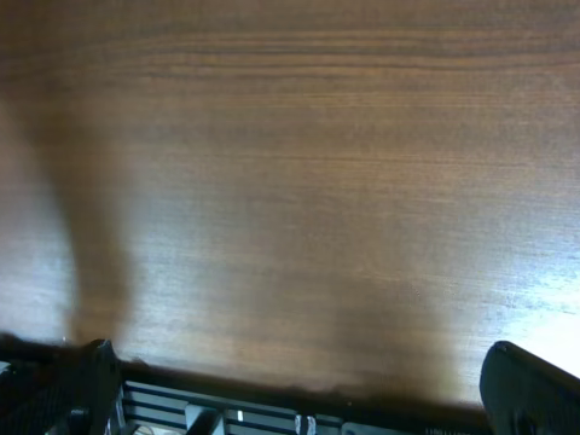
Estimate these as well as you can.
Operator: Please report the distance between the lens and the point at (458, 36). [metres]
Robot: 0.29 m
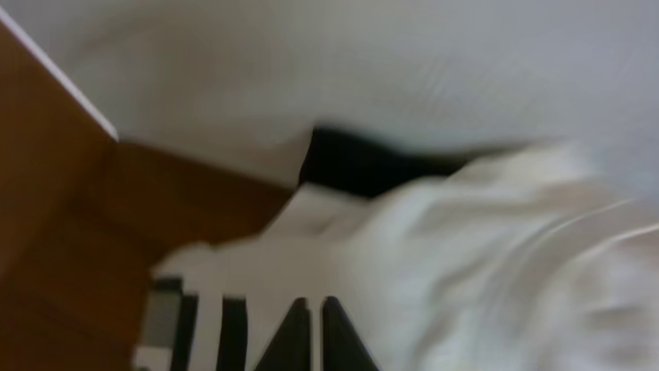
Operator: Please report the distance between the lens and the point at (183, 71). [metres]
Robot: 0.22 m
